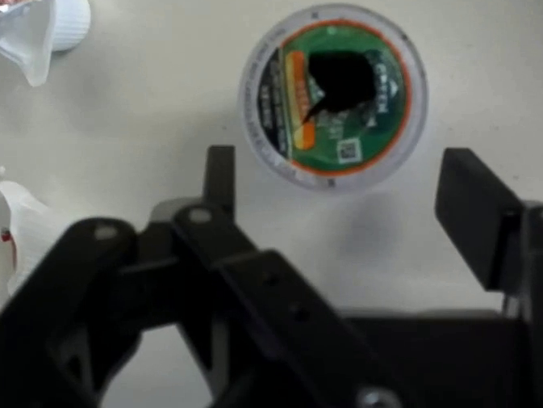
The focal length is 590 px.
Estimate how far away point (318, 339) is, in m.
0.080
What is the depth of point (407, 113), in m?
0.144
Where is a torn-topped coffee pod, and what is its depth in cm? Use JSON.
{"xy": [340, 124], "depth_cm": 15.0}
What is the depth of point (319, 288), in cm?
19.9
